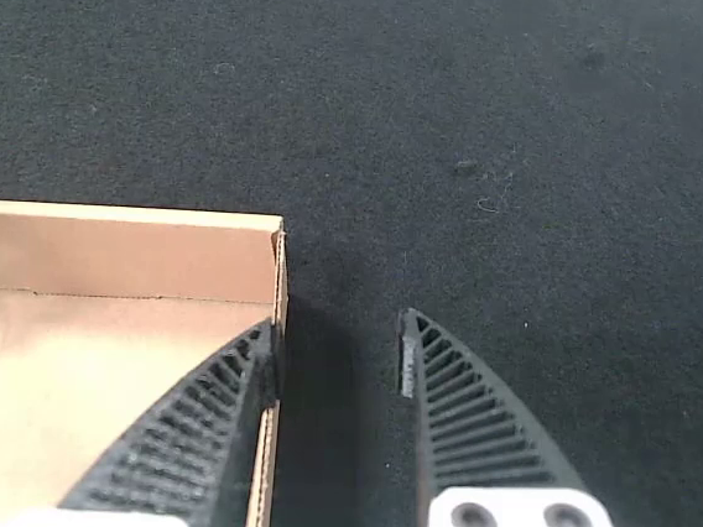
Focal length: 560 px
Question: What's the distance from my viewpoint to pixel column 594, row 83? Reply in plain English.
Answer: I'd say 0.290 metres.

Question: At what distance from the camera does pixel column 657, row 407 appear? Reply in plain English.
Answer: 0.206 metres.

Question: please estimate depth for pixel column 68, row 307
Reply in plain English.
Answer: I'd say 0.222 metres.

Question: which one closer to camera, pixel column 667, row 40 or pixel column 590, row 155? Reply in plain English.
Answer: That would be pixel column 590, row 155.

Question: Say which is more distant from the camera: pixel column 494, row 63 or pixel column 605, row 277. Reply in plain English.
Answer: The more distant is pixel column 494, row 63.

